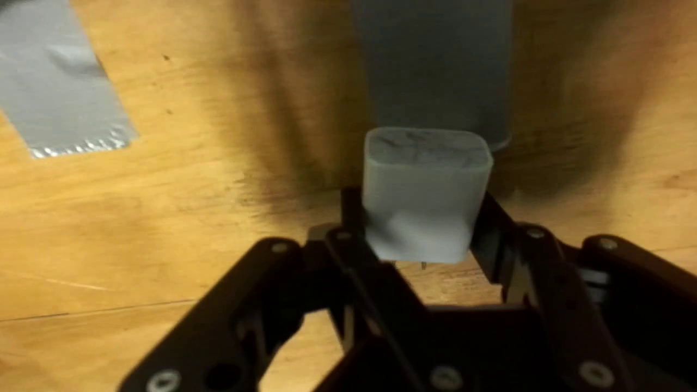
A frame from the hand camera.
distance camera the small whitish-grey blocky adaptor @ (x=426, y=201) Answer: 5 in.
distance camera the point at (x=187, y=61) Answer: 5 in.
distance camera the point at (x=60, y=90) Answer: 6 in.
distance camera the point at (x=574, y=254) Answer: 5 in.
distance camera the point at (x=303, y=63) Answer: 5 in.
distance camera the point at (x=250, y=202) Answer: 7 in.
